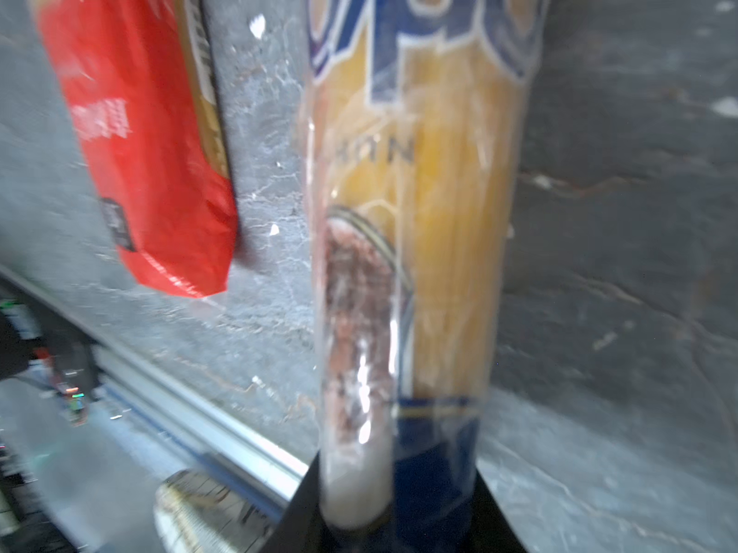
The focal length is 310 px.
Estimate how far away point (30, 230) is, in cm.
26.5
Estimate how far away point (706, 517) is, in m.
0.099
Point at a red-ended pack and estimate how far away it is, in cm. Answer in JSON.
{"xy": [129, 52], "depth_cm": 10.7}
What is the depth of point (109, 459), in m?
0.348
